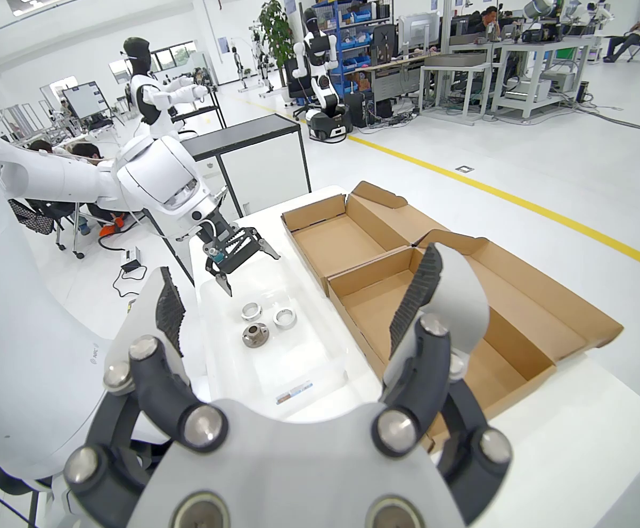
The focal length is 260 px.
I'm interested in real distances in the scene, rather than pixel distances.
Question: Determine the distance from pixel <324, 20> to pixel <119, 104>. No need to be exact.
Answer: around 4.4 m

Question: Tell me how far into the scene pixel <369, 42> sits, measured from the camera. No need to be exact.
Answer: around 4.0 m

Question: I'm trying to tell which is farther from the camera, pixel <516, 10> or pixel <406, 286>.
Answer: pixel <516, 10>

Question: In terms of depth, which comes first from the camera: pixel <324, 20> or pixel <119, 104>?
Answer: pixel <324, 20>

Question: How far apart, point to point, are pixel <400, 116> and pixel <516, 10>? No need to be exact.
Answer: around 2.6 m

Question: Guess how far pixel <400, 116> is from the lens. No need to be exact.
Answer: around 3.8 m

